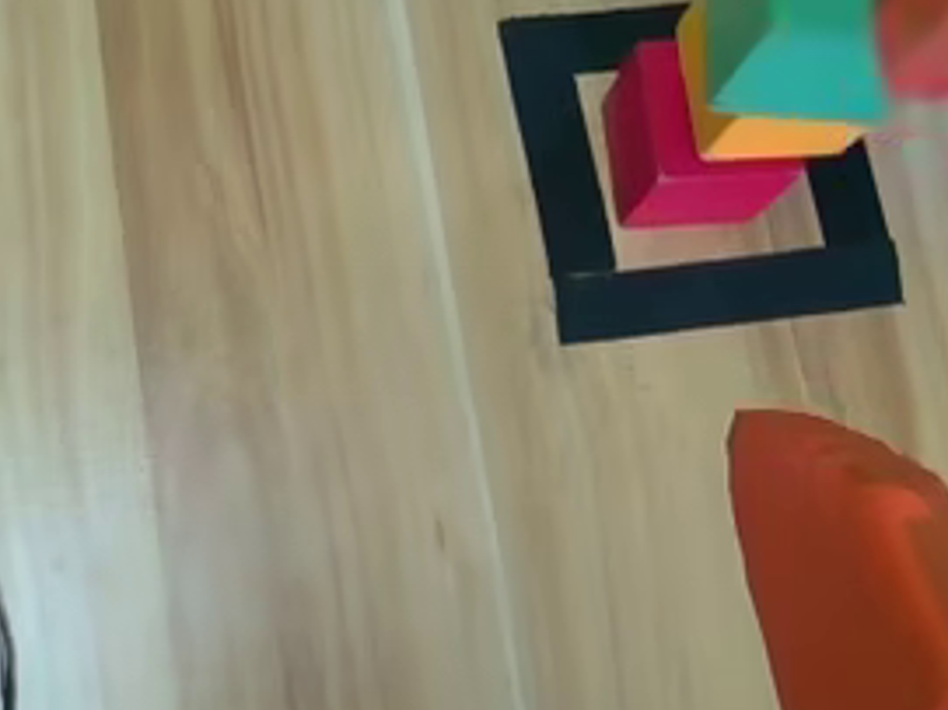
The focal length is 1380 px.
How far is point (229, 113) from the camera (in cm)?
40.3
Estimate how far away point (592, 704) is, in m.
0.369
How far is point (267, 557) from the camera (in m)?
0.375
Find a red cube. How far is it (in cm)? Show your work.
Pixel: (662, 183)
Edge pixels: (606, 95), (745, 223)
Size in pixels = √((745 − 606)² + (223 − 95)²) = 189 px
Physical size ≈ 5.4 cm
Depth = focal length × physical size / size in pixels = 1380 × 5.4 / 189 = 39.4 cm
